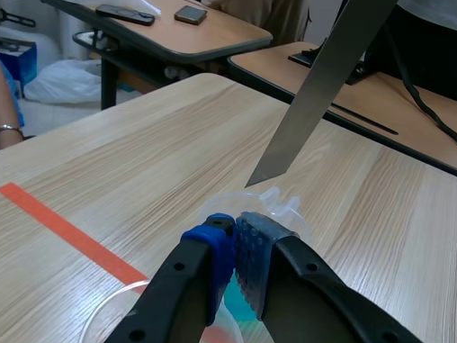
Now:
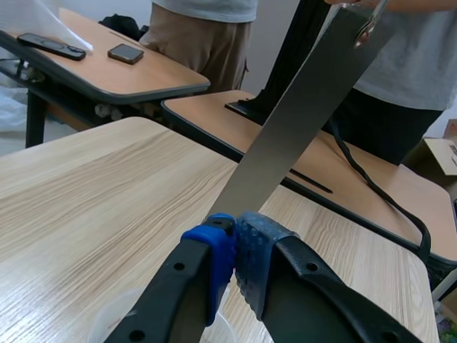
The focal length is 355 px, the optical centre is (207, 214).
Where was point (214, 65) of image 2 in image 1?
[276, 19]
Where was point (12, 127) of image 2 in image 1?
[87, 97]
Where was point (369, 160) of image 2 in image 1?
[442, 103]
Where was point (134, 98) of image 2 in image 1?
[201, 56]
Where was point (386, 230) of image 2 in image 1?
[454, 169]
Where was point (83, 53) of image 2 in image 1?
[152, 18]
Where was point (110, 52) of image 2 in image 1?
[176, 15]
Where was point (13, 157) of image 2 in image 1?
[110, 111]
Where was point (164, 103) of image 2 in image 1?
[230, 58]
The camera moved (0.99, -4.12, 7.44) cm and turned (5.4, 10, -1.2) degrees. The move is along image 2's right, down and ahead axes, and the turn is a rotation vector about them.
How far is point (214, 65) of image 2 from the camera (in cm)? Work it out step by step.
Match in image 1: (276, 19)
Lens distortion: small
Corrected for the turn = (276, 19) rotated by (-5.4, -10, 1.2) degrees = (215, 64)
Disparity in x = 215 − 214 = 1 px, too small to triangulate
Estimated depth ≈ 130.4 cm
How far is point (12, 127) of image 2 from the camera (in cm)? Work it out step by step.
Match in image 1: (87, 97)
Lens distortion: small
Corrected for the turn = (87, 97) rotated by (-5.4, -10, 1.2) degrees = (20, 122)
Disparity in x = 20 − 12 = 8 px, too small to triangulate
Estimated depth ≈ 196.1 cm
